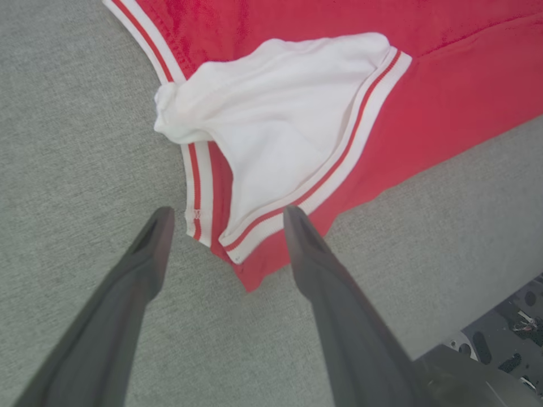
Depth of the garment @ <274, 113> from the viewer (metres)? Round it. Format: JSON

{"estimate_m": 0.16}

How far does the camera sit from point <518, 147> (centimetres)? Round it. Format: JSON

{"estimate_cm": 23}

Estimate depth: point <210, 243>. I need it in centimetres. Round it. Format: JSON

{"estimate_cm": 16}

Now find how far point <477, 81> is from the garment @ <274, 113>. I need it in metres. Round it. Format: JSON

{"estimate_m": 0.16}

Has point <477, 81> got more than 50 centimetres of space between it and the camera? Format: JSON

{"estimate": false}

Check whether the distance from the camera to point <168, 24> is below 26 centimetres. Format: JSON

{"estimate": true}

